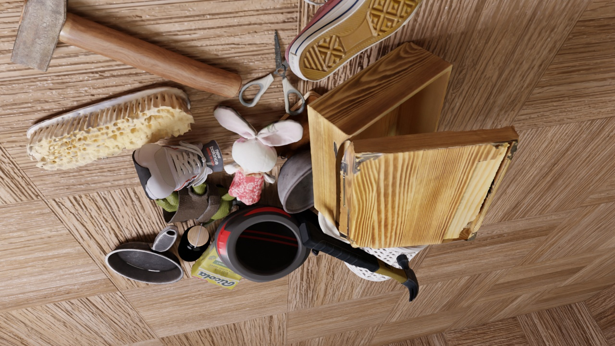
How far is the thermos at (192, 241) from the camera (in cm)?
99.3
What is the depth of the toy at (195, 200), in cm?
91.0
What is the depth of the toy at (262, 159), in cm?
80.0
